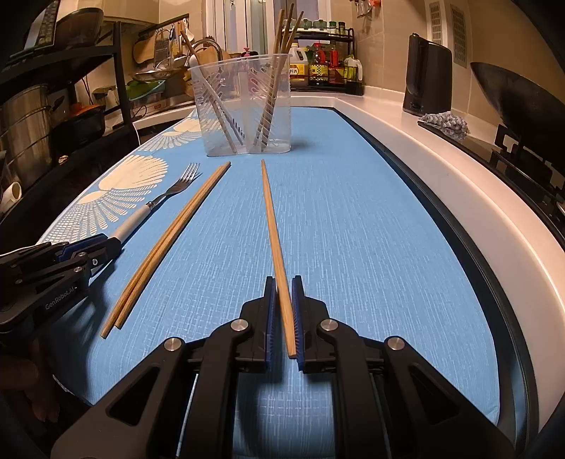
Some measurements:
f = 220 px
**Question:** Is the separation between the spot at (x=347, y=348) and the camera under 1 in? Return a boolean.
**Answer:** false

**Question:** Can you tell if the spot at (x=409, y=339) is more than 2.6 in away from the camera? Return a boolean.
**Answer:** true

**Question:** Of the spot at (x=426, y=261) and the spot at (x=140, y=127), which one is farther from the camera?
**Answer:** spot at (x=140, y=127)

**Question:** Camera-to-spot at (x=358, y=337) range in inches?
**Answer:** 2.7

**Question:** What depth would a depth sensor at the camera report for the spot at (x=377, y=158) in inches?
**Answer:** 11.9

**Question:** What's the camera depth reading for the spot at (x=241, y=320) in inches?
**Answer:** 3.1

